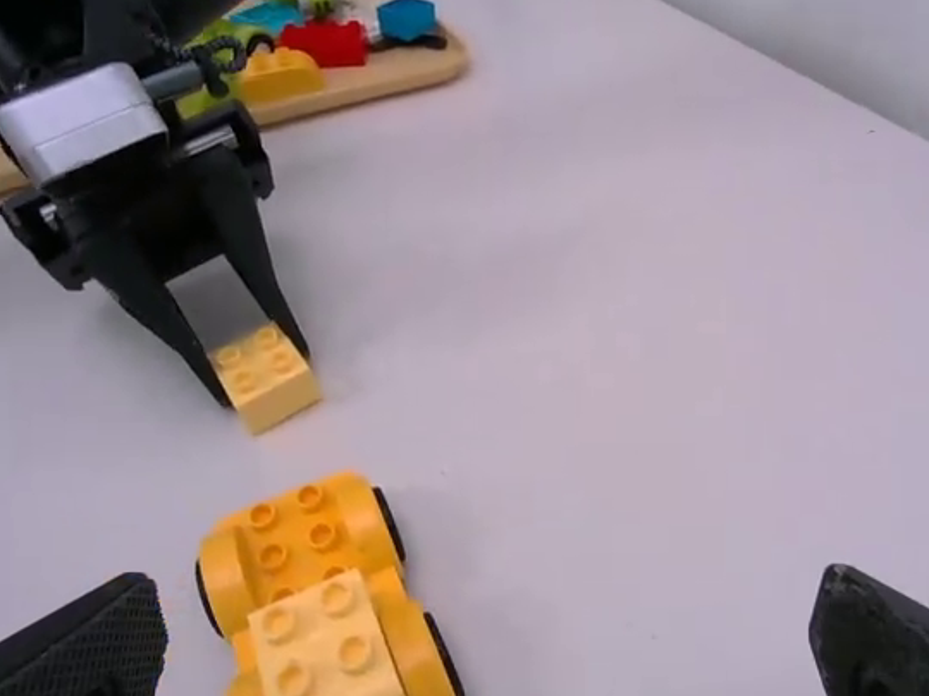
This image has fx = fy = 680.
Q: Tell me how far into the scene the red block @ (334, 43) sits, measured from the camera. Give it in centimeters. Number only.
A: 49.4
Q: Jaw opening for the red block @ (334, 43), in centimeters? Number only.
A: 3.2
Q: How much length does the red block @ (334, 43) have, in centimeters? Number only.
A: 5.9
